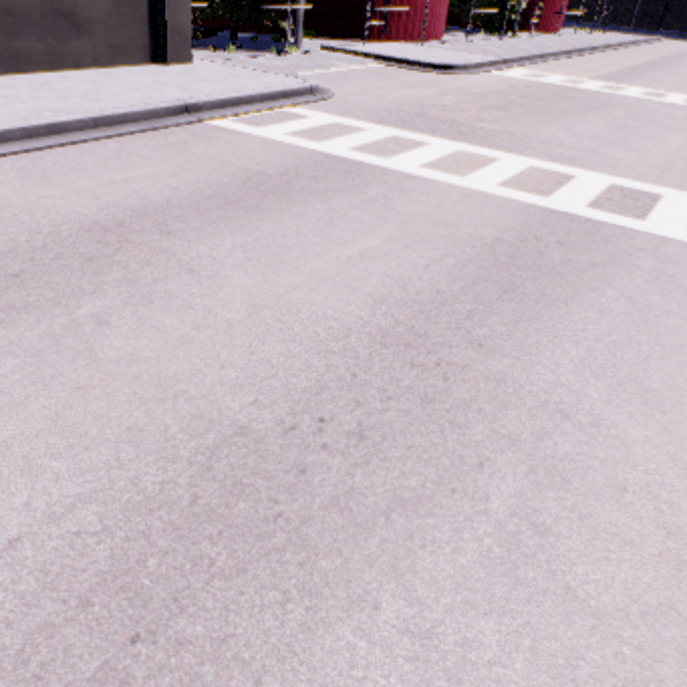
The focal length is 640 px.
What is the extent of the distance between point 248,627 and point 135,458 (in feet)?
4.62

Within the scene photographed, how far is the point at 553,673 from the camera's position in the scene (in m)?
3.00

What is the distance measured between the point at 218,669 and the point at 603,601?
199 centimetres

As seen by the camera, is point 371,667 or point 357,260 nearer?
point 371,667

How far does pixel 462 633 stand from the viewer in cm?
313

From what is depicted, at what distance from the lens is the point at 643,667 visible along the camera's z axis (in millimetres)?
3077

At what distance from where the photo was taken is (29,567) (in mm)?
3186

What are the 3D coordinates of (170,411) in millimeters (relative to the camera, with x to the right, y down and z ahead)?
(-1198, 476, 4405)

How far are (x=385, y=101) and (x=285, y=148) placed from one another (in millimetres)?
6116

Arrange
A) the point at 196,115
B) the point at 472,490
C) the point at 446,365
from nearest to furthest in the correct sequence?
1. the point at 472,490
2. the point at 446,365
3. the point at 196,115

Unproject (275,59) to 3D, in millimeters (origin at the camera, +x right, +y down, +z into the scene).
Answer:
(-2210, -9042, 20617)

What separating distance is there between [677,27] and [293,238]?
80.5m

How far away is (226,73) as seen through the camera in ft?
52.9

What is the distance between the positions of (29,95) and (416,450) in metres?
11.0

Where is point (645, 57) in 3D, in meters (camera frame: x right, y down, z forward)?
(17.20, -16.30, 37.50)

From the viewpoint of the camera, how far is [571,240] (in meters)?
8.36

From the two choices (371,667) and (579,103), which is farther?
(579,103)

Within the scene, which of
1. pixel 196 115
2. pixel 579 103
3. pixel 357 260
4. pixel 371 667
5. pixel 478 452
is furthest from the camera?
pixel 579 103

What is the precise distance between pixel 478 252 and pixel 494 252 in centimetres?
21

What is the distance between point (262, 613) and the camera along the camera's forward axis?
3.10 m

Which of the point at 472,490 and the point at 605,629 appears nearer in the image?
the point at 605,629

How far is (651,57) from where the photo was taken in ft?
124

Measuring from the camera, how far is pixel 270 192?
891 cm
